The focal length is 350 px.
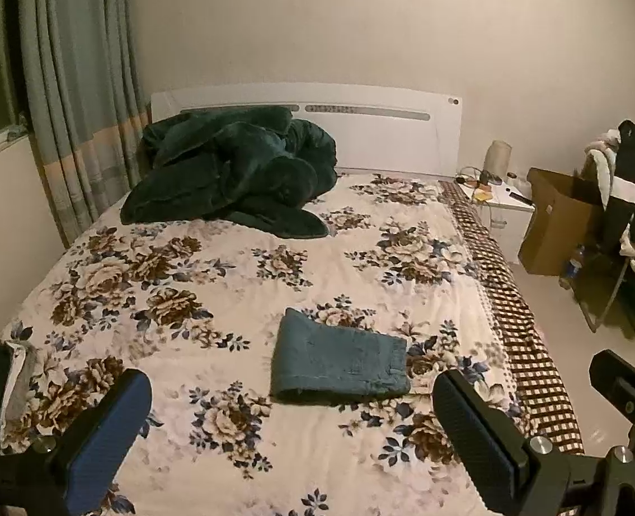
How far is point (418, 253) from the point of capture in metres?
1.270

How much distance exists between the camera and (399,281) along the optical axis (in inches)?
44.42

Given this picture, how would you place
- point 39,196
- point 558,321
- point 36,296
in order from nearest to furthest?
point 36,296 < point 39,196 < point 558,321

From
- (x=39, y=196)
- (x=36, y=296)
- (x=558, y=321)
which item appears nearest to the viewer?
(x=36, y=296)

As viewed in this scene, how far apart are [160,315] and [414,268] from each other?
0.866m

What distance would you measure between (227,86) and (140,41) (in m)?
0.687

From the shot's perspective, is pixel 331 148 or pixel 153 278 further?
pixel 331 148

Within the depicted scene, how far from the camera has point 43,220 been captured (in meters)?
1.290

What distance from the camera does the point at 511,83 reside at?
1733mm

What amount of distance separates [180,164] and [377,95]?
117.2 centimetres

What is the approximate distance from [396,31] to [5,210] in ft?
7.247

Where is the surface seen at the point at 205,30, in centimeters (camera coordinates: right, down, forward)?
(-62.8, -136.3, 163.4)

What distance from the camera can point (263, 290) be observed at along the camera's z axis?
1.070 metres

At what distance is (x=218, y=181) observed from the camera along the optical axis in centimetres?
135.0

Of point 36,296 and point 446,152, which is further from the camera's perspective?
point 446,152

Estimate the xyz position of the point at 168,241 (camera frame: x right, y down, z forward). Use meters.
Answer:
(-0.588, -0.069, 1.266)

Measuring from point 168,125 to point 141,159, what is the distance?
0.301 meters

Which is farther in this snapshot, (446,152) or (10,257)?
(446,152)

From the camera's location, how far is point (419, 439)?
0.631 m

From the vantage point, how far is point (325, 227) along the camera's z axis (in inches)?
54.67

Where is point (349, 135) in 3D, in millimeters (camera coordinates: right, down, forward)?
(199, -719, 1930)

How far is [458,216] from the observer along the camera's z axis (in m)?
1.561

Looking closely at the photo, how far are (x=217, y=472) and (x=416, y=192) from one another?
1581mm
